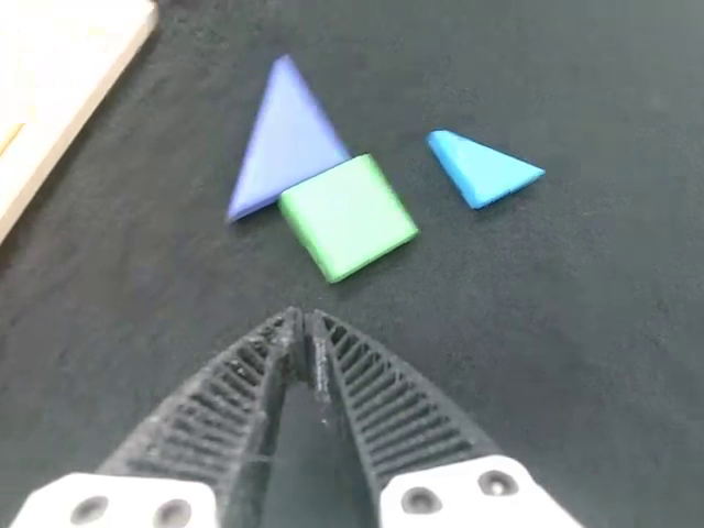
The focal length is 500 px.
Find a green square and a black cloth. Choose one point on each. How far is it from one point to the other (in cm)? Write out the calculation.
Green square: pixel (347, 216), depth: about 17.2 cm
Black cloth: pixel (573, 330), depth: about 19.1 cm
Gap across the image: about 9.6 cm
Depth gap = 19.1 - 17.2 = 1.9 cm
Total distance = sqrt(gap across the image^2 + depth gap^2) = sqrt(9.6^2 + 1.9^2) = 9.8 cm
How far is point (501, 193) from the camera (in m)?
0.20
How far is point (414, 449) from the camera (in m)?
0.09
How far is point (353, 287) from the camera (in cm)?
17.3
